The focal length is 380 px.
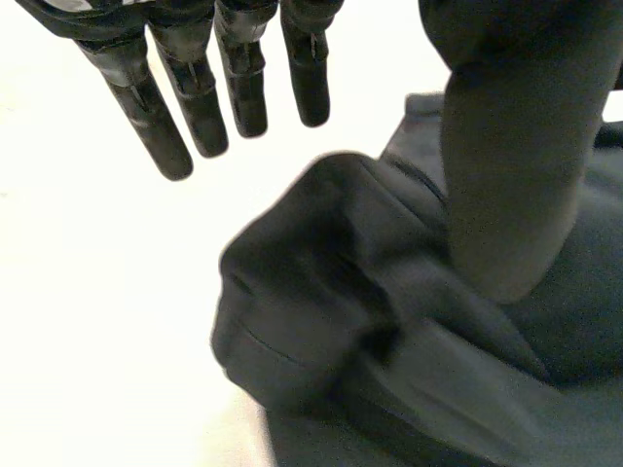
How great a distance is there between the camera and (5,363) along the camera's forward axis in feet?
0.996

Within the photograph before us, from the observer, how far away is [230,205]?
0.528 meters

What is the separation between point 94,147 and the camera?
58.6cm

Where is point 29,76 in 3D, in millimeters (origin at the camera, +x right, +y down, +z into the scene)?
(-390, -222, 522)

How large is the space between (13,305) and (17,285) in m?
0.086

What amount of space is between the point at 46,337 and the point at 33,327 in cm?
3.1

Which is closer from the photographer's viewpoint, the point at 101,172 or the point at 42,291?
the point at 42,291

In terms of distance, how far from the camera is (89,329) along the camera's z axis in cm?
32.5

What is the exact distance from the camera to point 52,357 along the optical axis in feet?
0.982

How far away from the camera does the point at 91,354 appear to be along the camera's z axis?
0.295m

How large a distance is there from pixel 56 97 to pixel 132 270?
323 mm

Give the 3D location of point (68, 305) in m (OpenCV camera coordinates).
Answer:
(-0.237, 0.067, 0.368)

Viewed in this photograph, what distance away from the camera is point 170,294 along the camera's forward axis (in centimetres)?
35.2

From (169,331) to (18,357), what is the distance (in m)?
0.124

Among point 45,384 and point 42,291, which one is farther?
point 42,291

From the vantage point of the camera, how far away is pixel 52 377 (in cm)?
27.7

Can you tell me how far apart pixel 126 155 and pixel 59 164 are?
94 millimetres

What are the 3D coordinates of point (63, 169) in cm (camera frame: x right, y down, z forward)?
(-37.3, -10.1, 56.9)

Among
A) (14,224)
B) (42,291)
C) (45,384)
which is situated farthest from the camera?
(14,224)

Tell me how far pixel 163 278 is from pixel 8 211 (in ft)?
1.105

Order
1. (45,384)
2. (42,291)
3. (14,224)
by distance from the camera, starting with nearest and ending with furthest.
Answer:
1. (45,384)
2. (42,291)
3. (14,224)

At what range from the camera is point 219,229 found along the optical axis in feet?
1.539
